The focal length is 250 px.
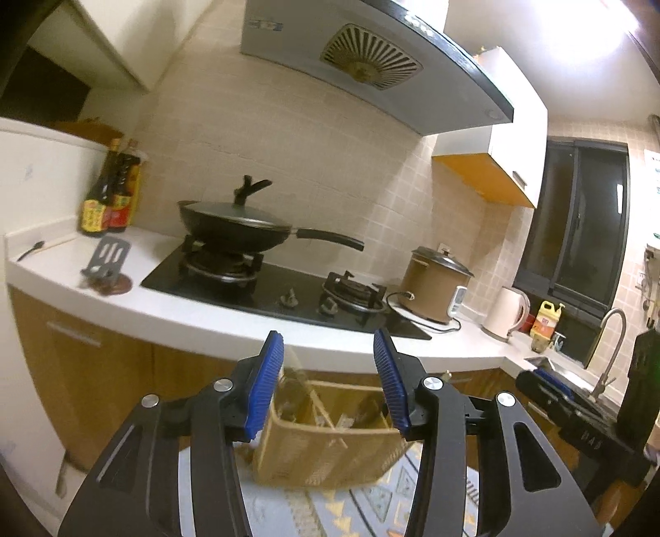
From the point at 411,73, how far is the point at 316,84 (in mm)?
381

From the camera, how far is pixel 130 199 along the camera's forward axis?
23.07 inches

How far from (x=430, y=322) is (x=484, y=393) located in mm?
375

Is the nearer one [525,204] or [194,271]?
[194,271]

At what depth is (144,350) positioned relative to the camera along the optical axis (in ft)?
1.080

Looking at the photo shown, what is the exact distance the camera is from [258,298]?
540 mm

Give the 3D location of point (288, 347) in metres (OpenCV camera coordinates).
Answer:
(-0.070, 0.122, 0.405)

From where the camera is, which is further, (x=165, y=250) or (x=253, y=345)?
(x=165, y=250)

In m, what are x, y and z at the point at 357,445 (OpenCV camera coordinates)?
(0.028, 0.177, 0.219)

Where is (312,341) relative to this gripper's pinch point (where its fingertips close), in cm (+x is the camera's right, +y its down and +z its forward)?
(-3.2, 8.6, 31.2)

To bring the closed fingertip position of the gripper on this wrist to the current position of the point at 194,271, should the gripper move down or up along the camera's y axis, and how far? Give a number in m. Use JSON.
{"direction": "up", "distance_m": 0.040}

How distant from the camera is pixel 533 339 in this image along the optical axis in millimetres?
976

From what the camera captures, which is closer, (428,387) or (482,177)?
(428,387)

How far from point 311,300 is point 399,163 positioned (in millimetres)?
755

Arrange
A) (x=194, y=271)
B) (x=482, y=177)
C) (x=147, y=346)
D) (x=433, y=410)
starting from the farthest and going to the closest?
(x=482, y=177) → (x=194, y=271) → (x=147, y=346) → (x=433, y=410)

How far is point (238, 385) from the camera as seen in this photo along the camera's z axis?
80 mm

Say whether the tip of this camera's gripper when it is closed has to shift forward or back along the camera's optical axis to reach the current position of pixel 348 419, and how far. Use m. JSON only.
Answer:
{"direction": "forward", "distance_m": 0.163}

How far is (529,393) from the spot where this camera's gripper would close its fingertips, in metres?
0.162

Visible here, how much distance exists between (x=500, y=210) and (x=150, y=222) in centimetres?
171.1

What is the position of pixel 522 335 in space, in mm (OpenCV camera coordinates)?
(1081, 345, 1102)

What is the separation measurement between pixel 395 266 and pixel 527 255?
1039mm

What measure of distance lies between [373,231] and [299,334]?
2.387ft

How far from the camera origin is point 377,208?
1046mm

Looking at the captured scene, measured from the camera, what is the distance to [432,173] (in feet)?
3.583

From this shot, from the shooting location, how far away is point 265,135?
805 mm

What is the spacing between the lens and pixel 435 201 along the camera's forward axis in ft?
3.753

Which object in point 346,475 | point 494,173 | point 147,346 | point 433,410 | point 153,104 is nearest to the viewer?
point 433,410
